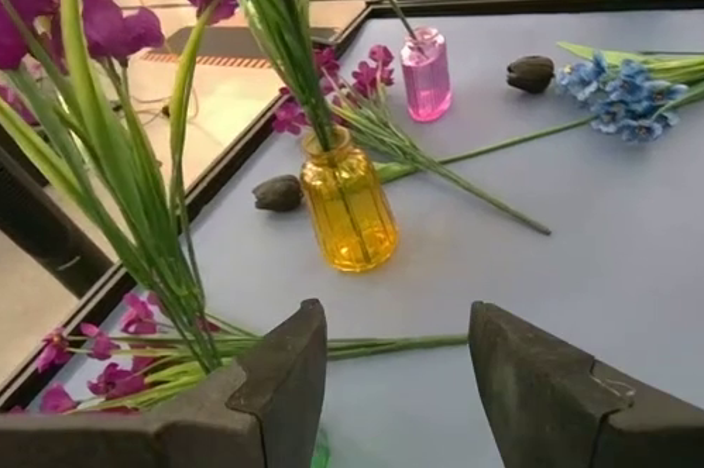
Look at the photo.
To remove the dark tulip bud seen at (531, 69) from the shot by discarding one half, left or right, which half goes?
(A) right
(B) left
A
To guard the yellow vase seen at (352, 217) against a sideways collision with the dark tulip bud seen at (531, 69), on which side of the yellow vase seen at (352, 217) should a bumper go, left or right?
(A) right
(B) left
A
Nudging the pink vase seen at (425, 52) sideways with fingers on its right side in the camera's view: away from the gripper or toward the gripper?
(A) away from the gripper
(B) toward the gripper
B
